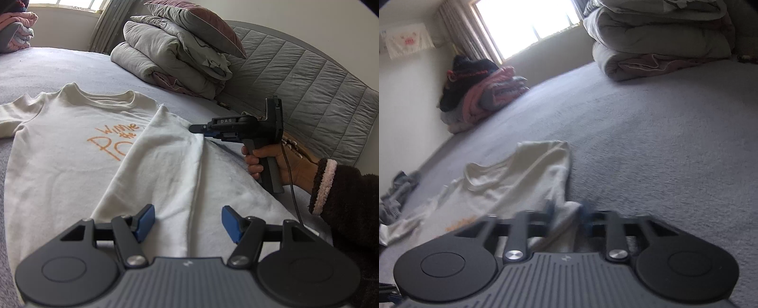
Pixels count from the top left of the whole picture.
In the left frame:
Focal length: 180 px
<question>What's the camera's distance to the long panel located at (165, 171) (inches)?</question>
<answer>Somewhere near 8.7 inches.</answer>
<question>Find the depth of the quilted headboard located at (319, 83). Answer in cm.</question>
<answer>Roughly 65.1 centimeters from the viewpoint.</answer>
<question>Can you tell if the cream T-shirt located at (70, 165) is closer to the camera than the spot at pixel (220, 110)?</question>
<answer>Yep.</answer>
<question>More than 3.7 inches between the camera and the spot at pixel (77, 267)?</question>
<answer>Nope.</answer>
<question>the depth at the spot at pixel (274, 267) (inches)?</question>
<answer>Looks like 2.1 inches.</answer>
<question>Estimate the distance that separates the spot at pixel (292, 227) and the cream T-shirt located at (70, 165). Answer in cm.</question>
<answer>Just about 19.2 centimeters.</answer>
